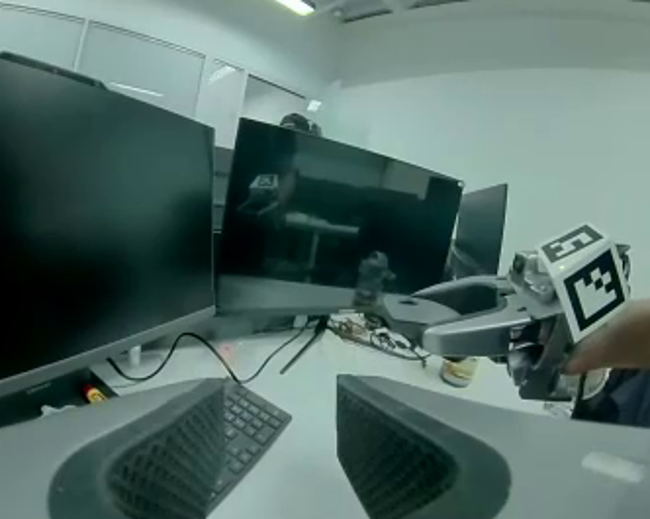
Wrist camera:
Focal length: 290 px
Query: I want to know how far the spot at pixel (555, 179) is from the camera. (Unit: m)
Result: 2.17 meters or so.
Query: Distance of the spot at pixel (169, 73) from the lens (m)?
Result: The depth is 2.25 meters.
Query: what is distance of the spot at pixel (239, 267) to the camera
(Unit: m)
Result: It's about 0.53 meters away.
